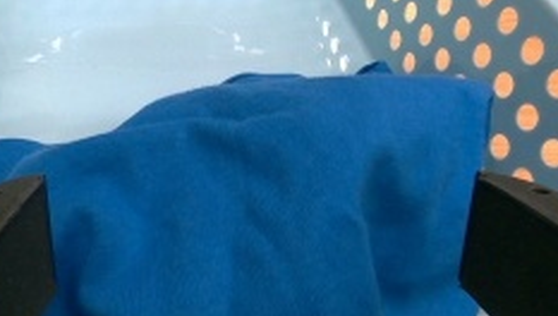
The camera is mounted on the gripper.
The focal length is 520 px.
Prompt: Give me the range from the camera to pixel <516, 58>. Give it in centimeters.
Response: Approximately 18.7cm.

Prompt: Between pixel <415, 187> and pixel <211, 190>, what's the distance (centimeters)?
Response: It comes to 4.8cm.

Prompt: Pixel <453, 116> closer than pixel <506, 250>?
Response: no

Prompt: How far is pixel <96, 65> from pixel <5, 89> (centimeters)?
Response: roughly 4.1cm

